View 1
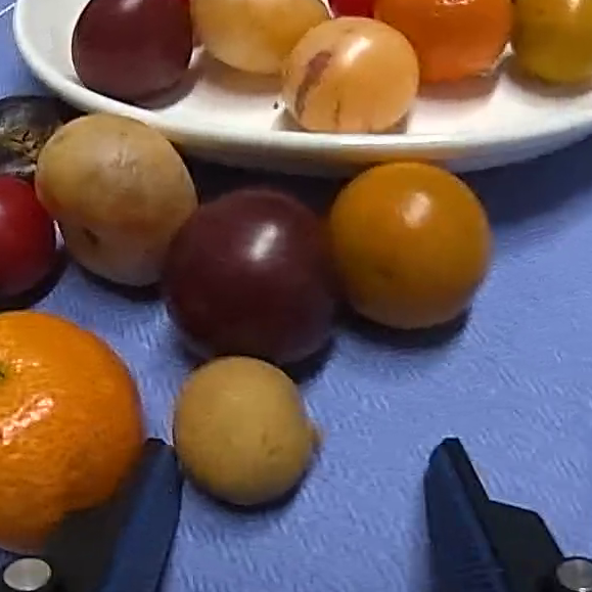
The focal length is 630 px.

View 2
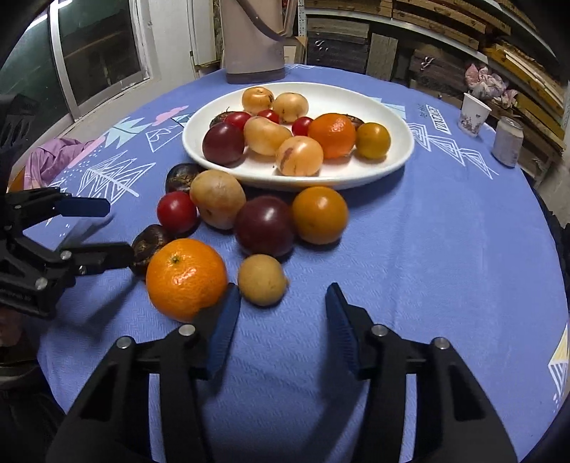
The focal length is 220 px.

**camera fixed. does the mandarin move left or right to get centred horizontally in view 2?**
Right

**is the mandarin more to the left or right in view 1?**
Left

